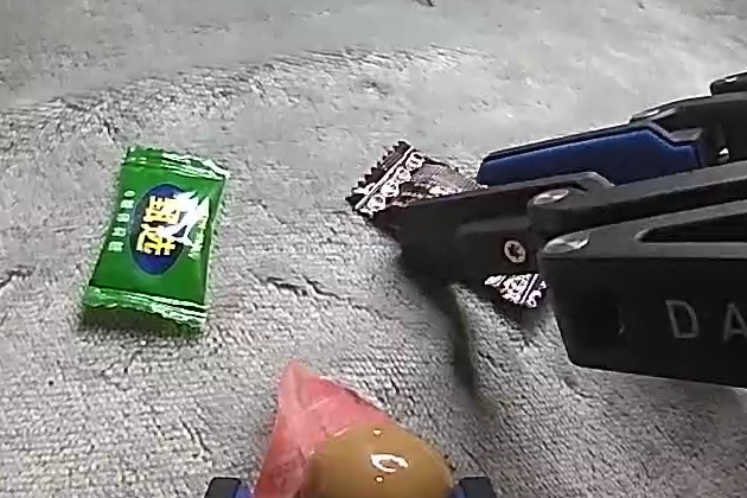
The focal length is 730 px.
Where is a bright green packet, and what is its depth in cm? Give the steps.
Position in the image: (157, 253)
Edge pixels: (108, 227), (210, 246)
Size in the image = √((210 − 108)² + (246 − 227)²) = 104 px
Real size ≈ 2.3 cm
Distance from the camera = focal length × real size / size in the image = 730 × 2.3 / 104 = 16.1 cm
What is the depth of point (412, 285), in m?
0.167
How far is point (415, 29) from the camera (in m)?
0.231
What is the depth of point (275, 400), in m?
0.142
